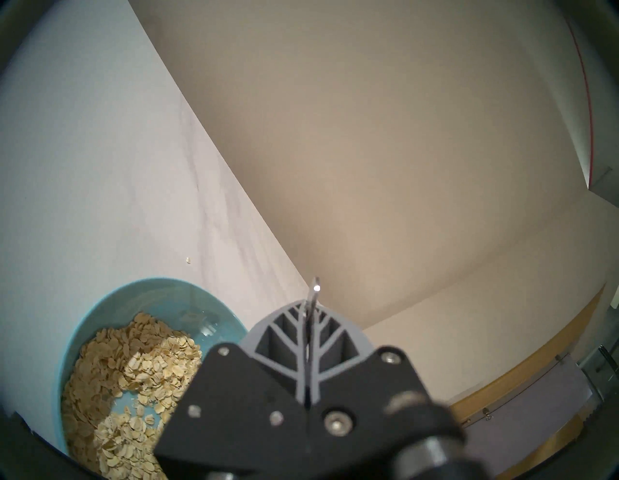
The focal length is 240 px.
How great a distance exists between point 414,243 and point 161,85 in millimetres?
1186

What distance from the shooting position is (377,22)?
67.8cm

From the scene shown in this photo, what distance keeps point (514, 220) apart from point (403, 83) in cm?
103.1

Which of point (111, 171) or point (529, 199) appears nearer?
point (111, 171)

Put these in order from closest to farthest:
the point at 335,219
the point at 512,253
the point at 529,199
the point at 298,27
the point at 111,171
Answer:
the point at 111,171 → the point at 298,27 → the point at 335,219 → the point at 529,199 → the point at 512,253

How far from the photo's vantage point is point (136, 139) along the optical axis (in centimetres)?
30.8

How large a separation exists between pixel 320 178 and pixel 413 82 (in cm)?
50.2

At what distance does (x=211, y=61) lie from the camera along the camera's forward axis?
2.226 feet

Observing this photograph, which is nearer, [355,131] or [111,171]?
[111,171]

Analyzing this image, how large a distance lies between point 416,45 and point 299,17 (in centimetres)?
43.1

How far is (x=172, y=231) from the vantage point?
298 millimetres

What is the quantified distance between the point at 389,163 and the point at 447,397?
108.3cm

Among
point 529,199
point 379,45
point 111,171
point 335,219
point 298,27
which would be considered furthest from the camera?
point 529,199

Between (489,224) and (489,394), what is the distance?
2.973ft

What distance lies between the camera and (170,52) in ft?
2.088

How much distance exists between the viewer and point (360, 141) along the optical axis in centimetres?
88.2

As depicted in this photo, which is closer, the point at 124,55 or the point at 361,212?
the point at 124,55

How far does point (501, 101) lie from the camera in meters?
0.849

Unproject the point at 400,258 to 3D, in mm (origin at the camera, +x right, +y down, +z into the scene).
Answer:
(476, 92, 1201)

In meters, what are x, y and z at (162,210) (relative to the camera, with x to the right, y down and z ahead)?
(-0.196, -0.041, 0.297)

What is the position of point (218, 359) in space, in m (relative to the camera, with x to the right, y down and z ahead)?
(-0.029, 0.038, 0.072)

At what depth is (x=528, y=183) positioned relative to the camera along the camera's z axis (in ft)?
3.549

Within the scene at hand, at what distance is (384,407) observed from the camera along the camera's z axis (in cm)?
5.3
